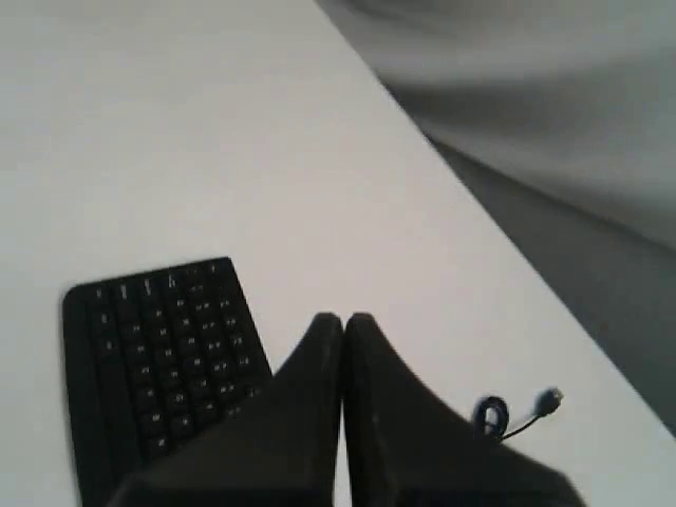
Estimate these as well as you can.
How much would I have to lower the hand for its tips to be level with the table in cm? 30 cm
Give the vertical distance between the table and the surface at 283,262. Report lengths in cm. 0 cm
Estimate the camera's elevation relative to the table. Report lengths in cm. 41 cm
